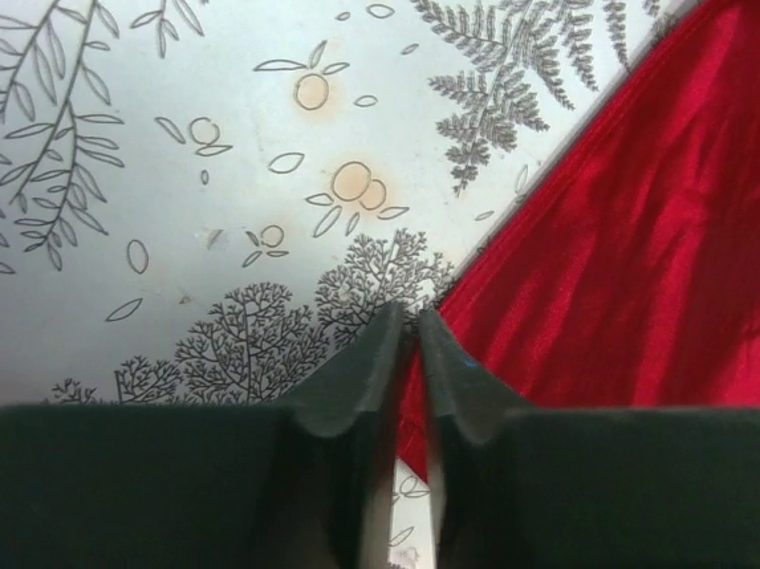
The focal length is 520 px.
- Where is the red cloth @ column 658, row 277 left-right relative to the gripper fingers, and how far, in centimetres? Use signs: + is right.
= 10.7
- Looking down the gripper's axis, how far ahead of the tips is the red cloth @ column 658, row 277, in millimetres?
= 55
